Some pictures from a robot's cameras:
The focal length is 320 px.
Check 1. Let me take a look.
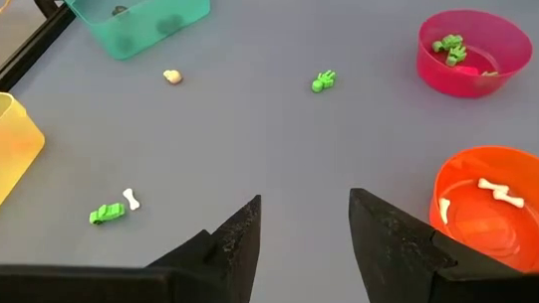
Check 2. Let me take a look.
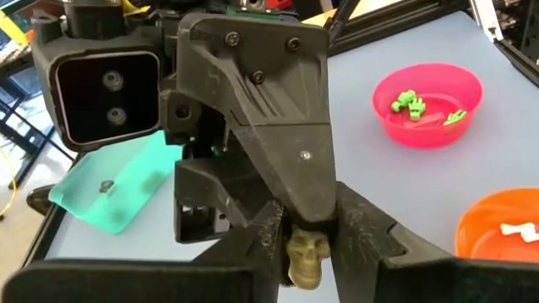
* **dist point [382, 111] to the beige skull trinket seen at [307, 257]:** 0.36 m
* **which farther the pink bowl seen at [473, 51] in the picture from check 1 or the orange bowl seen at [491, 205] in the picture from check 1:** the pink bowl
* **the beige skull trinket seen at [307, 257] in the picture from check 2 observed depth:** 0.09 m
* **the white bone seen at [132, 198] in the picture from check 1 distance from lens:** 0.33 m
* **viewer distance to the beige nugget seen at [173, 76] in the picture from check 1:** 0.42 m
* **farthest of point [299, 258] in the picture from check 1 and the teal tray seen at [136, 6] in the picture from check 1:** the teal tray seen at [136, 6] in the picture from check 1
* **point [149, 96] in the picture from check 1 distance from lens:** 0.42 m
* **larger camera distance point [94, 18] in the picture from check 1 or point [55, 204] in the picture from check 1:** point [94, 18] in the picture from check 1
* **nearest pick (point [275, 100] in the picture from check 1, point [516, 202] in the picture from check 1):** point [516, 202] in the picture from check 1
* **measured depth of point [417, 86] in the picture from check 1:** 0.39 m
